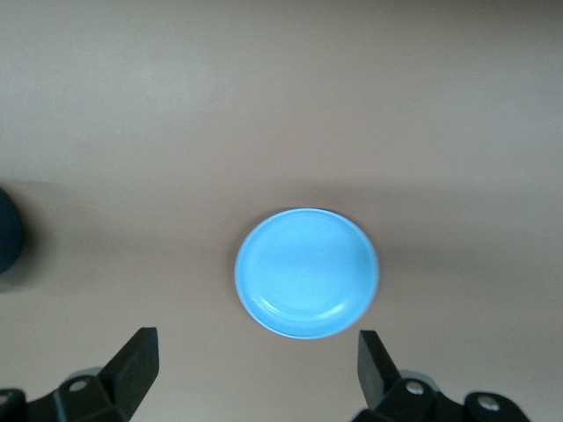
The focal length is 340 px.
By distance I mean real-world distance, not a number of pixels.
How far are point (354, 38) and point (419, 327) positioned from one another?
1.390 feet

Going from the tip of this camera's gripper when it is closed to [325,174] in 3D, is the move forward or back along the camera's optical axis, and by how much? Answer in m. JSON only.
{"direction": "forward", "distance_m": 0.306}

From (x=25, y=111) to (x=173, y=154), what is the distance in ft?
0.69

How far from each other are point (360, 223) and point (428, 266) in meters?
0.12

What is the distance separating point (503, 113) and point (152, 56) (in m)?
0.47

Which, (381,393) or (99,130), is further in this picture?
(99,130)

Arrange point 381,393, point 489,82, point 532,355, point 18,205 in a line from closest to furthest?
point 381,393 < point 489,82 < point 18,205 < point 532,355

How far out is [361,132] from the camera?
45.6 cm

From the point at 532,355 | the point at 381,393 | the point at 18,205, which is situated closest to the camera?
the point at 381,393

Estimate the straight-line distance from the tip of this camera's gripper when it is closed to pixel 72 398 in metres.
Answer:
0.08

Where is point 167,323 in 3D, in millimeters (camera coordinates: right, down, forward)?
(-181, 173, 528)

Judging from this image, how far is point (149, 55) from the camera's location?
441 millimetres

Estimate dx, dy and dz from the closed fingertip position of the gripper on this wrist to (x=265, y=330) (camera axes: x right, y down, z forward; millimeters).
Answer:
(-18, 123, 362)

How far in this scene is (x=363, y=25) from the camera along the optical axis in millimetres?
427

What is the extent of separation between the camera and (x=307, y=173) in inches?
18.52

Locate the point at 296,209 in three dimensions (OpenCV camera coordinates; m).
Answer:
(0.016, -0.004, 0.455)

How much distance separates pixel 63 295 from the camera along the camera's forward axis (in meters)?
0.52

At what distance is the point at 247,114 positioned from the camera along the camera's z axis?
0.46m

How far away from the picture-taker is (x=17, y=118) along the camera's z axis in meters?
0.46

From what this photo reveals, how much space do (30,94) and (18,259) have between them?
0.801ft

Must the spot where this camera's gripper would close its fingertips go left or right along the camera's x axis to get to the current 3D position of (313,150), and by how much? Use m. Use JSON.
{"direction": "right", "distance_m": 0.051}

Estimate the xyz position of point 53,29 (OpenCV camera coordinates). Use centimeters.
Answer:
(-29.8, -23.6, 43.6)

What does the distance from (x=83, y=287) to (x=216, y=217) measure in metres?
0.24

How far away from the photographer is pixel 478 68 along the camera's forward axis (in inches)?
17.12

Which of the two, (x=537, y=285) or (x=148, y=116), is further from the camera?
(x=537, y=285)

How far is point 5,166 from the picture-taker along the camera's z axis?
0.48m

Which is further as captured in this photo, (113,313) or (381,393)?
(113,313)
